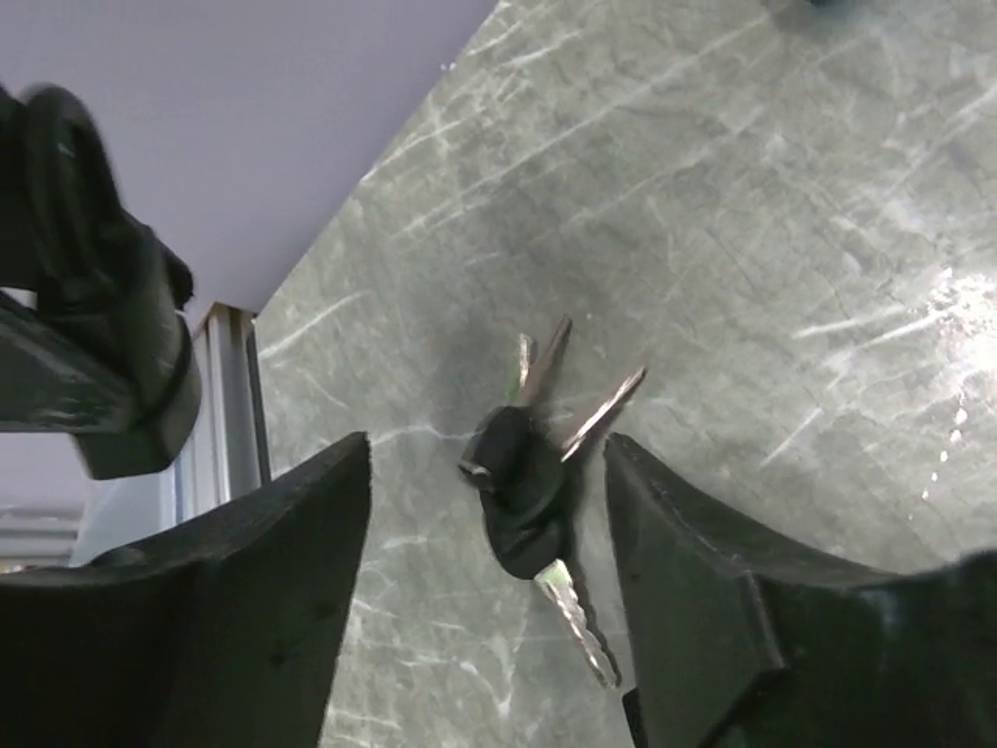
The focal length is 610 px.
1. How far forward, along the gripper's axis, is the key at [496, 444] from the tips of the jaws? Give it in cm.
2.4
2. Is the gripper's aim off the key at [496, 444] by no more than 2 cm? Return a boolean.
false
